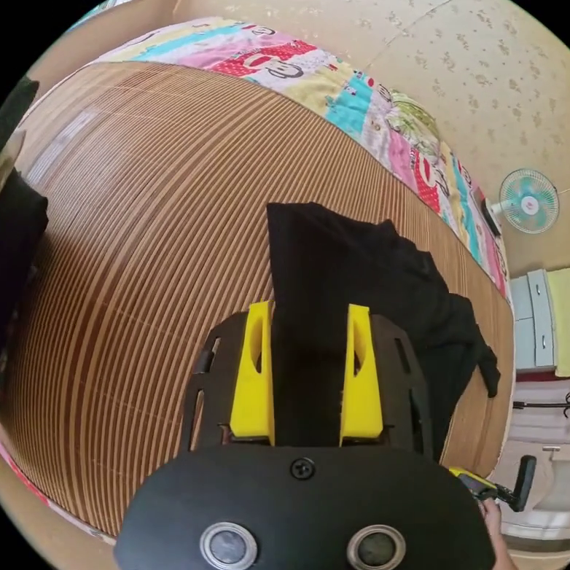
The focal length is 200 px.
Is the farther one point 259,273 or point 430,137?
point 430,137

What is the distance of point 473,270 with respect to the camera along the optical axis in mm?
524

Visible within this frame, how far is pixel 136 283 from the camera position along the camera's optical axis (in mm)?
200

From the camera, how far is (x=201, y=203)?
251 millimetres

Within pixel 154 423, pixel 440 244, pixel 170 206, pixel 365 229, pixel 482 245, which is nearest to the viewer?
pixel 154 423

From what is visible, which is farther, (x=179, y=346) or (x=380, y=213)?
(x=380, y=213)

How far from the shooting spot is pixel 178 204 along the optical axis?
240mm

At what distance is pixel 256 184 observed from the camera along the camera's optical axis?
28.8 cm

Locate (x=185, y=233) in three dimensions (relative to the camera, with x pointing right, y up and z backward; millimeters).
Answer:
(-121, 64, -234)

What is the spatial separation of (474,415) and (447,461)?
188 millimetres

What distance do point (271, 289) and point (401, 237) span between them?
0.292 m

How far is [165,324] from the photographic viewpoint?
20.1 centimetres

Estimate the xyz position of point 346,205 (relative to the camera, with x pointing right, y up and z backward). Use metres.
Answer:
(0.107, 0.146, -0.346)

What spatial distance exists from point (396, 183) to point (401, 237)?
0.649 feet

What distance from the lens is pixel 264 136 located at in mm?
321

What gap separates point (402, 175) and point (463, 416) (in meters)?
0.712

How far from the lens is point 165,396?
180mm

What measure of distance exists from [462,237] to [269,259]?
71.7 cm

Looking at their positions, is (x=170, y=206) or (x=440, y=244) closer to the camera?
(x=170, y=206)

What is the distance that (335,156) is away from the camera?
37.6 cm

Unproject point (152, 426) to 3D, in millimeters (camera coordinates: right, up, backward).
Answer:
(-150, -144, -163)

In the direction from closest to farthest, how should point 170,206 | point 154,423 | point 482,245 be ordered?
point 154,423 < point 170,206 < point 482,245

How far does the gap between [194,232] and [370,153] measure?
0.473m
